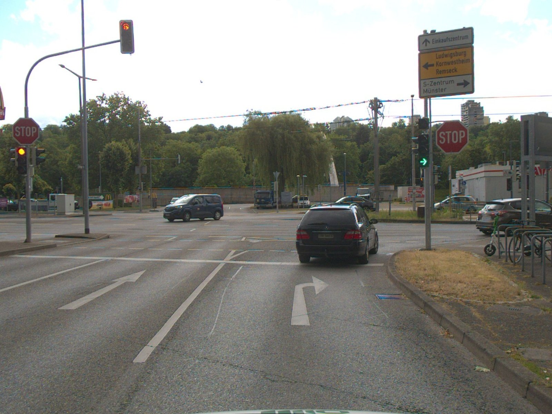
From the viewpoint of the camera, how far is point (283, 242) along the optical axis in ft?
69.5

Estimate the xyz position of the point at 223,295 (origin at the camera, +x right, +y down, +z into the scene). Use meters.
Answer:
(-0.89, 1.44, 9.54)

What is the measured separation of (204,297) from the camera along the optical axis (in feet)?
30.0

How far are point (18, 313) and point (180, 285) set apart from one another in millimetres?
3223

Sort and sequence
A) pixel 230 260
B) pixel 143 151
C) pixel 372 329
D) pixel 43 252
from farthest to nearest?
1. pixel 143 151
2. pixel 43 252
3. pixel 230 260
4. pixel 372 329

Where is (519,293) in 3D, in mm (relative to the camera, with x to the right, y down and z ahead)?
(4290, 1454, 9826)

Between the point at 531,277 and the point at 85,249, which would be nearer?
the point at 531,277

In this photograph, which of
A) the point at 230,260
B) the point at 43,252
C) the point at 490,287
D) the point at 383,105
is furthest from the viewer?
the point at 383,105

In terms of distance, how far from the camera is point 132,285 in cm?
1047

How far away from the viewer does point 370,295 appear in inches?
382

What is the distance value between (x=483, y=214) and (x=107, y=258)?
15.7 m

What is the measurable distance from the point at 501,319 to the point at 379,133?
32642mm

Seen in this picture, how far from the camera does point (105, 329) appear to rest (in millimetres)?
6717

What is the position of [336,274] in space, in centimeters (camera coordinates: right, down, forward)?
(133, 142, 1229)

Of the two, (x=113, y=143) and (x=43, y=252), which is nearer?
(x=43, y=252)

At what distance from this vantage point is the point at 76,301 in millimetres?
8527

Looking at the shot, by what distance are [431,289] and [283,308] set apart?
307 cm

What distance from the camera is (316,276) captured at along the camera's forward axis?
1205 centimetres

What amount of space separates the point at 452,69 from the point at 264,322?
10860mm

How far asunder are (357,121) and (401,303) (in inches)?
1396

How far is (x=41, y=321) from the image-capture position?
23.6ft

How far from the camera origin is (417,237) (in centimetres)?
2316

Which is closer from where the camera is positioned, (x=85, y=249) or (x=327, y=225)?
(x=327, y=225)
